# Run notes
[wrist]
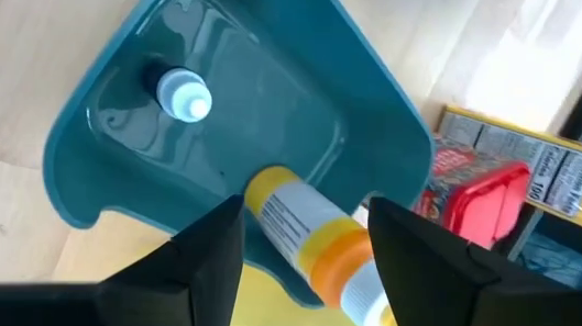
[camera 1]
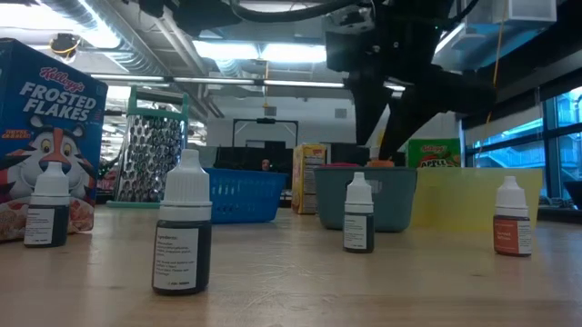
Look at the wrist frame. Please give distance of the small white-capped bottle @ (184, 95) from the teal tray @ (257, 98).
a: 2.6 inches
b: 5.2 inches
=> a
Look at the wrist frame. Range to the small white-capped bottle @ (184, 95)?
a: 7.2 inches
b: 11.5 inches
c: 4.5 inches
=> c
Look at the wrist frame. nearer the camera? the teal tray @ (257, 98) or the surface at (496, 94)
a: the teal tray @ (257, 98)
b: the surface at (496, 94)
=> a
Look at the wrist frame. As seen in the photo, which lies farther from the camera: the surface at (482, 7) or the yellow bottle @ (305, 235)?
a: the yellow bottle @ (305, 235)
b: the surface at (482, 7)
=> b
